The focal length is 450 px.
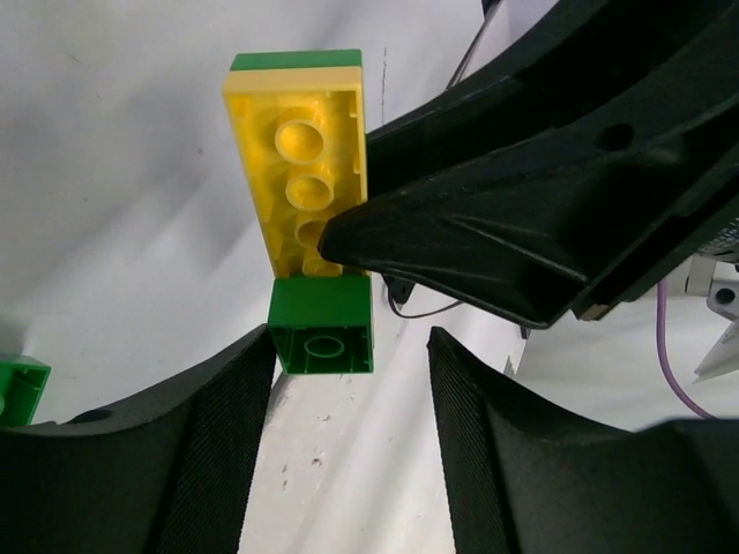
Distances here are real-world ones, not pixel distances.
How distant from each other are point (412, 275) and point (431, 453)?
48.4 centimetres

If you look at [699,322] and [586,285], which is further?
[699,322]

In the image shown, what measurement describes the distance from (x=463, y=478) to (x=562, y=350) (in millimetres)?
1371

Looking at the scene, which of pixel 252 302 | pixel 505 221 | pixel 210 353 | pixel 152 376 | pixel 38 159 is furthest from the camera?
pixel 252 302

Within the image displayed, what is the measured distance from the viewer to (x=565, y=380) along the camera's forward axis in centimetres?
147.2

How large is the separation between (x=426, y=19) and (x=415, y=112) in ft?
1.029

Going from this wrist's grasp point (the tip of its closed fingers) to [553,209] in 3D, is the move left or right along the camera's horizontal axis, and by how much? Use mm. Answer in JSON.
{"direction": "right", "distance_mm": 56}

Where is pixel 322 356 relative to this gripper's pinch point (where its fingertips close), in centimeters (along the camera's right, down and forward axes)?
(-0.8, 0.6, -0.5)

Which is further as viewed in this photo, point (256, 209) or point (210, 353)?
point (210, 353)

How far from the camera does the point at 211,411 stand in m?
0.092

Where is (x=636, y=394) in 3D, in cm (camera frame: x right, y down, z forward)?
(82.2, 34.9, 136.8)

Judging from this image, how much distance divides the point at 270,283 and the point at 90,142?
0.405ft

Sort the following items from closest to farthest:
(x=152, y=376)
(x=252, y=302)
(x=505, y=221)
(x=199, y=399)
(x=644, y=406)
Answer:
(x=199, y=399), (x=505, y=221), (x=152, y=376), (x=252, y=302), (x=644, y=406)

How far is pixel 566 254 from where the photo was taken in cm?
12.9

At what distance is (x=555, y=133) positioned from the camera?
0.111 m

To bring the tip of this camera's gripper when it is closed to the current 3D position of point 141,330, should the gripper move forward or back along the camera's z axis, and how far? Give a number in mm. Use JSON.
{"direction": "forward", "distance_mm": 57}

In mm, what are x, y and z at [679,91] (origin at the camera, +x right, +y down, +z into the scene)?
(69, -41, 98)

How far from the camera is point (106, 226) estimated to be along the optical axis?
0.187 m

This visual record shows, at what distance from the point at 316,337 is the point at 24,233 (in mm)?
117

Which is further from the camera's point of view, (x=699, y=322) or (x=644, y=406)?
(x=644, y=406)

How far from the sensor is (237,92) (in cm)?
9.8

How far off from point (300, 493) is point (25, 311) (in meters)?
0.223

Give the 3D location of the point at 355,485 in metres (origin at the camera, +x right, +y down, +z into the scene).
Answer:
(-0.012, 0.187, 0.410)

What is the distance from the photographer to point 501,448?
68 millimetres

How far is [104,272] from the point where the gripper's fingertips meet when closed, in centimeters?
11.4

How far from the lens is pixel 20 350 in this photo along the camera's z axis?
0.166 meters

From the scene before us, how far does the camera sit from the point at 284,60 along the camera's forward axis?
0.342 ft
